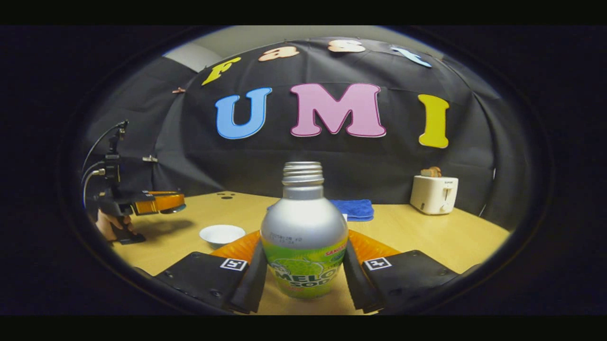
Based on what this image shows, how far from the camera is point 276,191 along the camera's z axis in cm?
68.5

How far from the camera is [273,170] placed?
25.84 inches

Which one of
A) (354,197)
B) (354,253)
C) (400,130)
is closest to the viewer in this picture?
(354,253)

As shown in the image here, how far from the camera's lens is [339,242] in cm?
9.5

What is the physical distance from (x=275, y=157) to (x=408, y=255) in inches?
23.75

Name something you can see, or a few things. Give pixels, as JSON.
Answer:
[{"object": "water bottle", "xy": [303, 237]}]

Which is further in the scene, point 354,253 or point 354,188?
point 354,188

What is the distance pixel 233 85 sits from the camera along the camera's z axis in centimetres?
53.5

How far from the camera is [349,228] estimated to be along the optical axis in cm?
37.4

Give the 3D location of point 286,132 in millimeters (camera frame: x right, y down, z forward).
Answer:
(-75, -196, 592)

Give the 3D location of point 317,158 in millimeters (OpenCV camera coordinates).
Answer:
(53, -72, 590)

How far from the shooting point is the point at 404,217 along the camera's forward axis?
1.303 ft

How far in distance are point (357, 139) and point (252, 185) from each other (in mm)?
518

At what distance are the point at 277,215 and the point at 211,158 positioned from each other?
2.235ft

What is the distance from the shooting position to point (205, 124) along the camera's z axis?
0.575 meters

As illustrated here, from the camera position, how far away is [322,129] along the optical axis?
55.9 centimetres

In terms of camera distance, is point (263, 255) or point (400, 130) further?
point (400, 130)

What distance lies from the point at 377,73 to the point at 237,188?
898 millimetres
